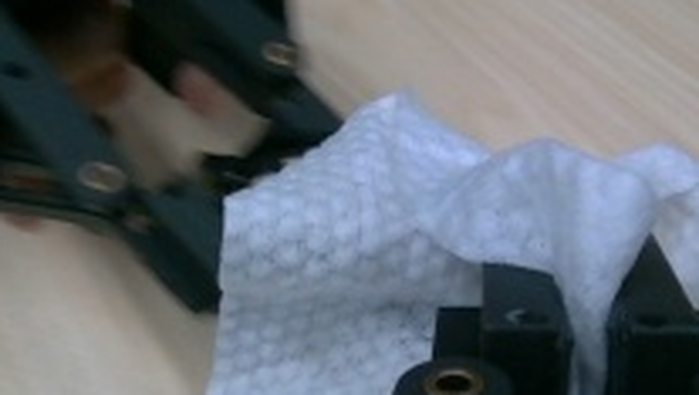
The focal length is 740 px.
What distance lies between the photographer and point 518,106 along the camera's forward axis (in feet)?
0.757

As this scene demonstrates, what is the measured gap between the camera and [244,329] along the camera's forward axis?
119mm

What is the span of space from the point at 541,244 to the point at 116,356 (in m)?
0.135

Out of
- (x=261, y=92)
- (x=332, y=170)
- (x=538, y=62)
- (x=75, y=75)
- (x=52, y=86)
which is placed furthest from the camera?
(x=538, y=62)

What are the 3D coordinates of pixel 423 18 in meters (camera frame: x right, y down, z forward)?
(0.027, -0.064, 0.264)

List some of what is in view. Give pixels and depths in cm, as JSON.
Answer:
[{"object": "white wipe", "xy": [363, 265], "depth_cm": 10.2}]

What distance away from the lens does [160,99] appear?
0.820 feet

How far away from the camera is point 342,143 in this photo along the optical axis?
125mm

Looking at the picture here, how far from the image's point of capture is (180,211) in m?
0.139

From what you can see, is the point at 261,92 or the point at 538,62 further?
the point at 538,62

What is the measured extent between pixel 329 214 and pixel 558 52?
167mm

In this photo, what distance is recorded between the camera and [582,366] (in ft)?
0.269

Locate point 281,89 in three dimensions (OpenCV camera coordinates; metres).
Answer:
(-0.013, -0.023, 0.159)

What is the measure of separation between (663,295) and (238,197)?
0.206 feet

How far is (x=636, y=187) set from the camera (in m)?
0.083

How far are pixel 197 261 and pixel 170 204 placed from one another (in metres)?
0.012

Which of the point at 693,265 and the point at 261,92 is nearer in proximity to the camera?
the point at 693,265

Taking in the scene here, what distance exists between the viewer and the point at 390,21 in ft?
0.865
